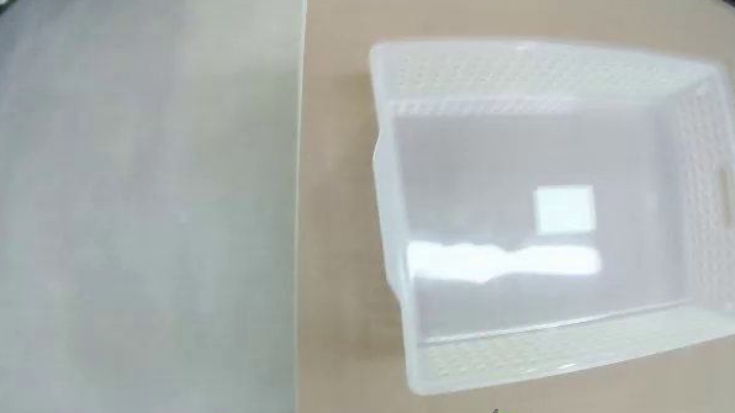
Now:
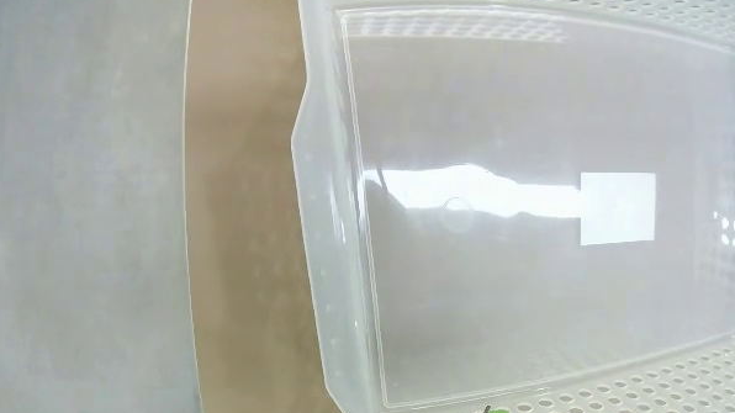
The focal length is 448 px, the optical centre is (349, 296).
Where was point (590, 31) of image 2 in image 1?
[550, 106]
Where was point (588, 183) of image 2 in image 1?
[551, 200]
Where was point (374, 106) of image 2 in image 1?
[419, 154]
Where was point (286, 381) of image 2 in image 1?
[359, 320]
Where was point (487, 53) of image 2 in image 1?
[485, 123]
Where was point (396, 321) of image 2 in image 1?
[430, 282]
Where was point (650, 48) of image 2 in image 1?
[593, 113]
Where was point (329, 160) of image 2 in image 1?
[400, 168]
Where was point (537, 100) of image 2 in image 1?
[515, 150]
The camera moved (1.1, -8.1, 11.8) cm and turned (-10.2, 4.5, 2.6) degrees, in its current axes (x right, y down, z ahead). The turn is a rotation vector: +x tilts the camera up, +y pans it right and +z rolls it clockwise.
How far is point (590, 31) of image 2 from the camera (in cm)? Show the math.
Match in image 1: (550, 106)
Lens distortion: too large to triangulate
Depth by eye ≈ 16.5 cm
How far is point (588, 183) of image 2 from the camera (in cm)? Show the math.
Match in image 1: (551, 200)
Lens distortion: too large to triangulate
Depth by eye ≈ 18.8 cm
